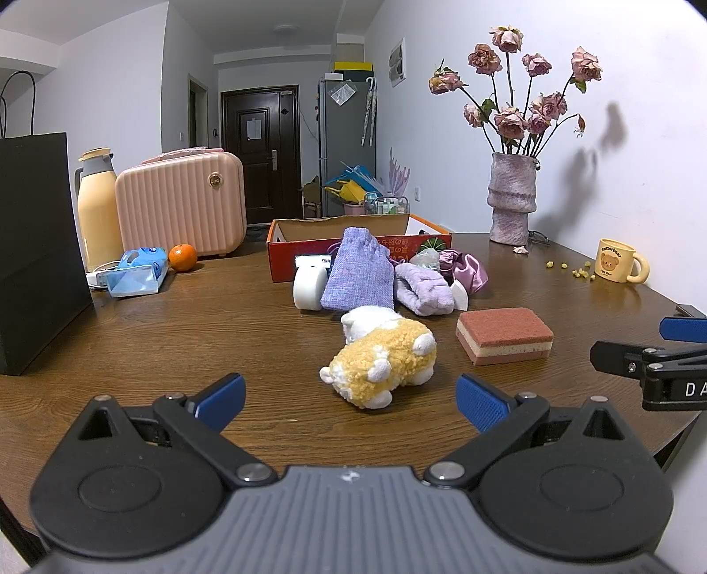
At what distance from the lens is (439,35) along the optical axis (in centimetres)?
136.2

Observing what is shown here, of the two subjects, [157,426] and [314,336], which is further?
[314,336]

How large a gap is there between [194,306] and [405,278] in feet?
1.055

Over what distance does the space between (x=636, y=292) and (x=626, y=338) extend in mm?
263

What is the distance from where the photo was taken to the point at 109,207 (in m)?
0.620

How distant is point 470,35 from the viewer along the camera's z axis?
42.78 inches

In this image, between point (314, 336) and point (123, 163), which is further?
point (123, 163)

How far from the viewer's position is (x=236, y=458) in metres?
0.064

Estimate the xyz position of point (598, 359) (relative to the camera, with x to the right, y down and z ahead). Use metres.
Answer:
(0.148, 0.038, 0.155)

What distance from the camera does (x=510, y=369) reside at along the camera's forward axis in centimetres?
31.8

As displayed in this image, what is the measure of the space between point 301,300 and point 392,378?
199 millimetres

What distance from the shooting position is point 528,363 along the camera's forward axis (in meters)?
0.324

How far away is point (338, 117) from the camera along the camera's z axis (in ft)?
9.537

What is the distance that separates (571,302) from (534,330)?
0.708 feet

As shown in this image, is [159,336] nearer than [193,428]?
No

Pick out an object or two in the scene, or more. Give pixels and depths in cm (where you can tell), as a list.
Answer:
- black paper bag (36,247)
- lilac drawstring pouch (360,276): 43.4 cm
- round-edged table (177,327): 41.2 cm
- ribbed pink hard-shell case (181,212): 64.3 cm
- cream thermos flask (100,208): 60.4 cm
- blue tissue pack (137,274): 49.6 cm

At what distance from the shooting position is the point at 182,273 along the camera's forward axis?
614mm

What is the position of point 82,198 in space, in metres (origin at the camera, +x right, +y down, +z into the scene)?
(-0.659, -0.236, 0.582)
